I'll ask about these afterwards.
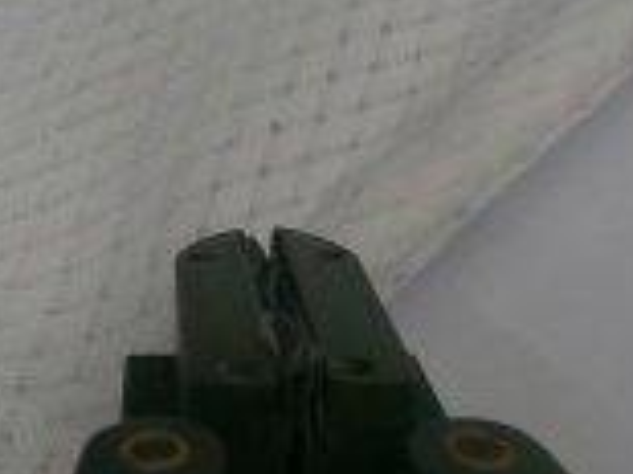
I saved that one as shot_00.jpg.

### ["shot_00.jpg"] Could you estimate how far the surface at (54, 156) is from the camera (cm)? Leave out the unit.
14.4

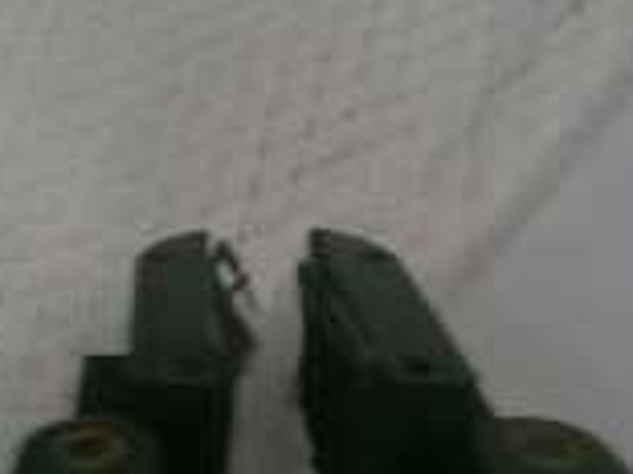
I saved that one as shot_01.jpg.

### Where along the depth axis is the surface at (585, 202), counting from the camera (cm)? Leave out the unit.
14.3

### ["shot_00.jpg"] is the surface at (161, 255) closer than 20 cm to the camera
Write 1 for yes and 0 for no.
1

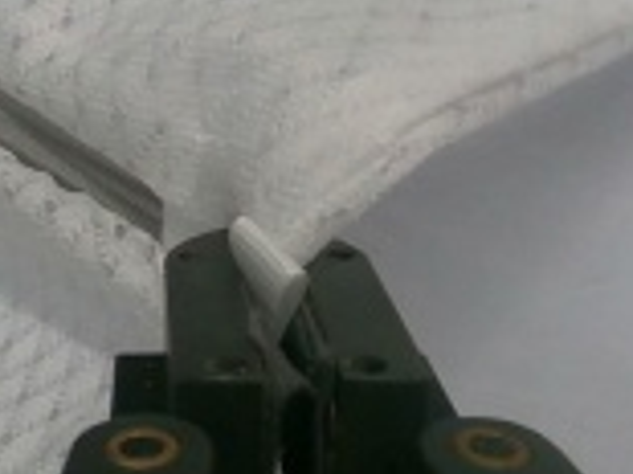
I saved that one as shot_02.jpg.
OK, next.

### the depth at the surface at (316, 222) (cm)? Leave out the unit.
10.9

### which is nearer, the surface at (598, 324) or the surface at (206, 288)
surface at (206, 288)

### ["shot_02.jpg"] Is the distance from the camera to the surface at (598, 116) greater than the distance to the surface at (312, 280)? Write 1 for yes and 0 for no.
1

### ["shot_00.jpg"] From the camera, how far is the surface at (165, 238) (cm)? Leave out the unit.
13.1

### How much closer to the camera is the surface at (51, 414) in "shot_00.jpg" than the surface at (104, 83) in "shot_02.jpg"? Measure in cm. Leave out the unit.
3.1

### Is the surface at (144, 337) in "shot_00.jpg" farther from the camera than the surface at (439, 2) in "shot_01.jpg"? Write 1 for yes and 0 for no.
0

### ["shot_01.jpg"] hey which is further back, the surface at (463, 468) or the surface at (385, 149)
surface at (385, 149)

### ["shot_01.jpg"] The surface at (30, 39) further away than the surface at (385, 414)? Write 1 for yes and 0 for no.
1

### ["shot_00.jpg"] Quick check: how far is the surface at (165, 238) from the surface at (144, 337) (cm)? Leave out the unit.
1.6

